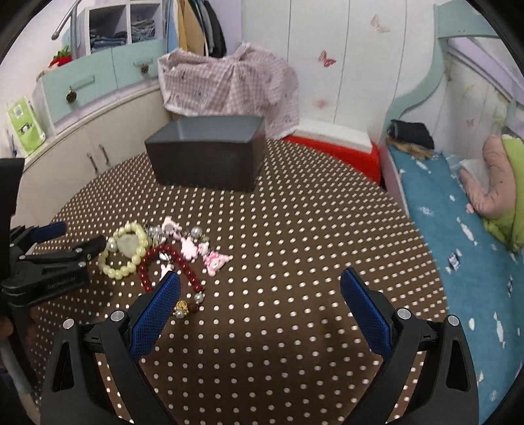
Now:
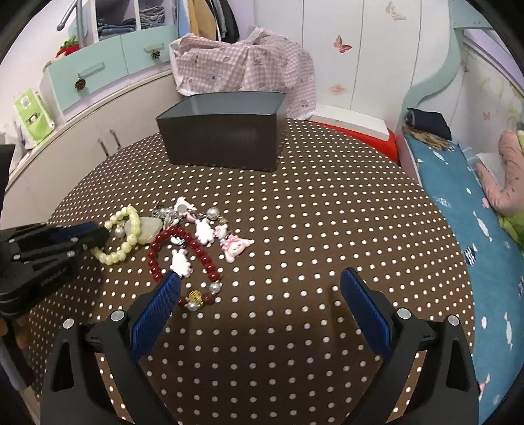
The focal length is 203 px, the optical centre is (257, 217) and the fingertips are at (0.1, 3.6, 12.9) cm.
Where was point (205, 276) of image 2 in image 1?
[190, 288]
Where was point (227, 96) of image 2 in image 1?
[209, 122]
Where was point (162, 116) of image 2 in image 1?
[150, 140]
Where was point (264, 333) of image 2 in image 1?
[243, 337]
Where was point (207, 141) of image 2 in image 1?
[191, 164]
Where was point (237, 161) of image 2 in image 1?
[219, 183]
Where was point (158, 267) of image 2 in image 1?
[148, 280]
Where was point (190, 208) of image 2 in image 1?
[176, 227]
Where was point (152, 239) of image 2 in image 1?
[143, 255]
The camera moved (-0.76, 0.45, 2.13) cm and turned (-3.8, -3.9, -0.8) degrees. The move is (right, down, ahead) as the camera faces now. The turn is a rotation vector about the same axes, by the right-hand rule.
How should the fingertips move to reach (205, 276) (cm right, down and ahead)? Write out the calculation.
Match in image 1: (190, 288)
Lens distortion: small
With the camera's turn undone = (190, 288) rotated by (3.8, 3.9, 0.8) degrees = (205, 271)
Parallax in y = 271 − 276 = -5 px, too small to triangulate
Depth ≈ 14.6 cm
Right of the camera ≈ -3.9 cm
Down from the camera ≈ 4.4 cm
Offset = (right, down, depth) − fingertips = (-3.9, 4.4, 14.6) − (0.1, 3.6, 12.9) = (-4.0, 0.8, 1.7) cm
Between the fingers? maybe
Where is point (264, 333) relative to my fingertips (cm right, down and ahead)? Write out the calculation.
Match in image 1: (243, 337)
Lens distortion: too large to triangulate
Depth ≈ 11.7 cm
Right of the camera ≈ 0.5 cm
Down from the camera ≈ 7.6 cm
Offset = (right, down, depth) − fingertips = (0.5, 7.6, 11.7) − (0.1, 3.6, 12.9) = (0.4, 4.0, -1.2) cm
Between the fingers? no
